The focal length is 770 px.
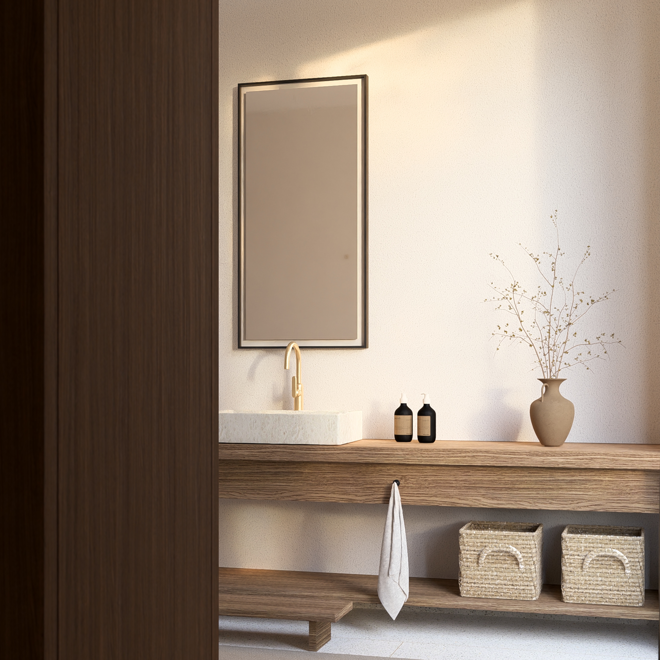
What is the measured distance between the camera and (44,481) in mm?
573

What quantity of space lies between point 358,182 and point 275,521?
1483 mm

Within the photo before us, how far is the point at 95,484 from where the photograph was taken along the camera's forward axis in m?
0.64

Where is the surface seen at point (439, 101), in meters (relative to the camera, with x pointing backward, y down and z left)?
(-3.20, -0.95, -0.45)

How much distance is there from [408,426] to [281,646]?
92 cm

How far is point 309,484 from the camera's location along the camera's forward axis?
112 inches

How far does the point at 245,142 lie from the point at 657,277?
1793mm

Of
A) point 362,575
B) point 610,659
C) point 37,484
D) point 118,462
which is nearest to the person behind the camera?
point 37,484

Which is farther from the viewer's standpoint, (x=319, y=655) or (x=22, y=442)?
(x=319, y=655)

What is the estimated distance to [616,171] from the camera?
3.01m

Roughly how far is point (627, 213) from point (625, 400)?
724 mm

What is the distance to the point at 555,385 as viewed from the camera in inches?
109

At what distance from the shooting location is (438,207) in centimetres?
318

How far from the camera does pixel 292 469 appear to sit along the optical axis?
2.86 meters

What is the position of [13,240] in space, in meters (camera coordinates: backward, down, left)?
(-0.58, -0.07, 0.24)

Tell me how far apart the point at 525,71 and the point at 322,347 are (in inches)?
55.0

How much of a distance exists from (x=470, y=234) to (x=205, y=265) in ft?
7.95

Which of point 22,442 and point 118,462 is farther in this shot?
point 118,462

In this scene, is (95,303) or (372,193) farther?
(372,193)

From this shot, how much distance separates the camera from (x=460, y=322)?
3.13m

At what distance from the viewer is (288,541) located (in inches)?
129

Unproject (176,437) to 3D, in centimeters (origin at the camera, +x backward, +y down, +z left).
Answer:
(-78, 11, 16)

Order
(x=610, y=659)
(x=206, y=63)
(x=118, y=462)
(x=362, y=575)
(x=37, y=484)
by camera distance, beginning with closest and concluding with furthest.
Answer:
(x=37, y=484) → (x=118, y=462) → (x=206, y=63) → (x=610, y=659) → (x=362, y=575)
